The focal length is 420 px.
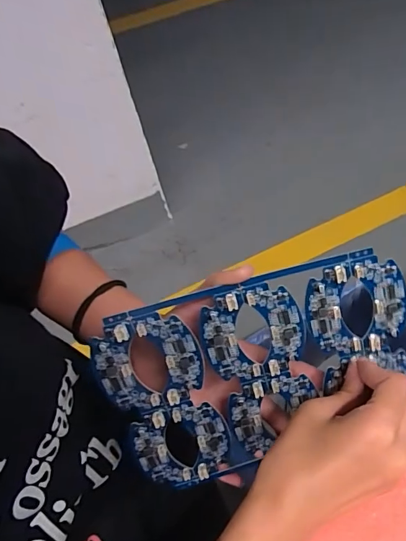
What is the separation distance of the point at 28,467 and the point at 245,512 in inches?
5.01

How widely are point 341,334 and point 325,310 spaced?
22mm

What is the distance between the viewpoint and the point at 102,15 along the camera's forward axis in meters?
0.954

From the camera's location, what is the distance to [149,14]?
2.214 metres

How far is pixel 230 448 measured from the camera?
28.6 centimetres

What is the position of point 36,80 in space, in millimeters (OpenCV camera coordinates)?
(-302, -346, 1024)

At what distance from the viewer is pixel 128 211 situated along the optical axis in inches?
50.96

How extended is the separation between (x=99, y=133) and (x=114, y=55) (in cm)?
18.1

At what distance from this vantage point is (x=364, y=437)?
189 mm

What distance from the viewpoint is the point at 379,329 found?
10.20 inches

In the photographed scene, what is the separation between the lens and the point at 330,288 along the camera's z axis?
0.850 ft

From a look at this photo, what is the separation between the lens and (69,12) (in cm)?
92.5

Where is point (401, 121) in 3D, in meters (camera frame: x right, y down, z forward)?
(1.054, -0.708, 2.155)

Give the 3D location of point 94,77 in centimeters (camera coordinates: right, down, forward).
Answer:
(-19.3, -36.8, 103.5)

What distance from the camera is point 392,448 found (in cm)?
18.5
